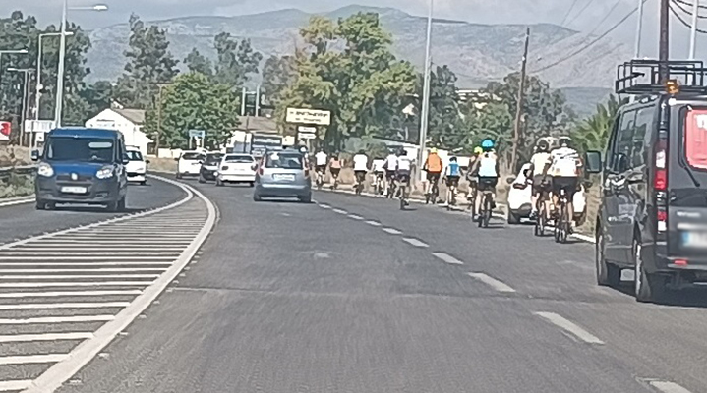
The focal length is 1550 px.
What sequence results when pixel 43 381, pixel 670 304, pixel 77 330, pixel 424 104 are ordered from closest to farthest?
pixel 43 381, pixel 77 330, pixel 670 304, pixel 424 104

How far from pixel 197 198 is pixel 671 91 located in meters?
30.9

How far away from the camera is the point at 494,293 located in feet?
53.2

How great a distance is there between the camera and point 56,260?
61.5 feet

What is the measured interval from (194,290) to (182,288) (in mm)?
201

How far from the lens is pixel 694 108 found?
15.2 meters

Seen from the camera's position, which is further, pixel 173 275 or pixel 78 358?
pixel 173 275

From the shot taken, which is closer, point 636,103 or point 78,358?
point 78,358

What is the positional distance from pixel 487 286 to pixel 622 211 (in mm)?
1693

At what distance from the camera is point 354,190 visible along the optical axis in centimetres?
6350

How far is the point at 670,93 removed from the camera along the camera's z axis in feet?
50.6

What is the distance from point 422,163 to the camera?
63.6m

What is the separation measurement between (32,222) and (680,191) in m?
16.2

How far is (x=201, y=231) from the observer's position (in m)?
26.5

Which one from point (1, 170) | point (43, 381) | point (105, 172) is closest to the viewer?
point (43, 381)

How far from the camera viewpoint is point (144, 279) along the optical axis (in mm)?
16496

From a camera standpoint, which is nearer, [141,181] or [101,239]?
[101,239]

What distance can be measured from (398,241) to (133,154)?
38392mm

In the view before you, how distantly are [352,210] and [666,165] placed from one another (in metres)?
25.7

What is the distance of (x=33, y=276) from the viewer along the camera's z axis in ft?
53.8

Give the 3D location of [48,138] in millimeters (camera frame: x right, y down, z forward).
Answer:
(-6952, -1334, 35401)

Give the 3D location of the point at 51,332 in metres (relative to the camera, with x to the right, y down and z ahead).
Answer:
(-2.27, 1.02, 11.66)

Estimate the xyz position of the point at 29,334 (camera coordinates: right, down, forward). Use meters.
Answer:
(-2.41, 1.03, 11.52)
